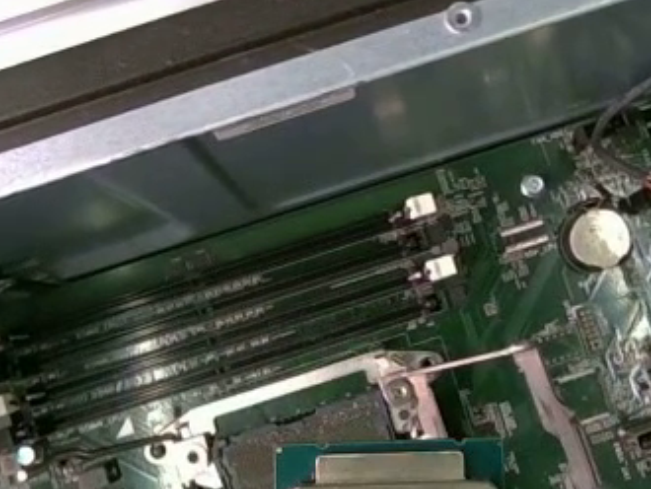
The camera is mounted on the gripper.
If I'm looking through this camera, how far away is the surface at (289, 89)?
4.6 inches
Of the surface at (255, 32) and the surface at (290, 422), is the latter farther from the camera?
Yes
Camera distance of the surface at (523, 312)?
10.2 inches
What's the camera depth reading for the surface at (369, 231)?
10.3 inches
